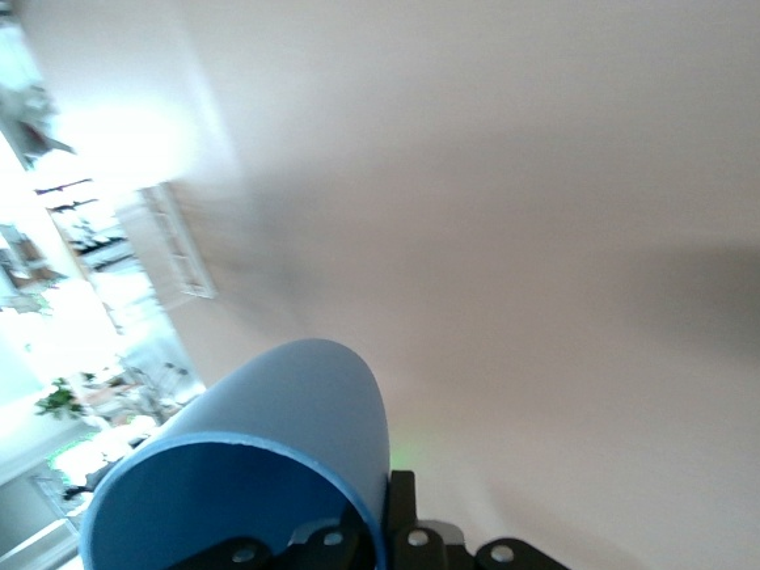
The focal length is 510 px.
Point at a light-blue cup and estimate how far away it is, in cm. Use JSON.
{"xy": [254, 471], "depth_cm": 19.8}
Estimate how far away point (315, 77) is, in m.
0.487
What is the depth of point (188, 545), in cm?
16.3
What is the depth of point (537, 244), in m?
0.394
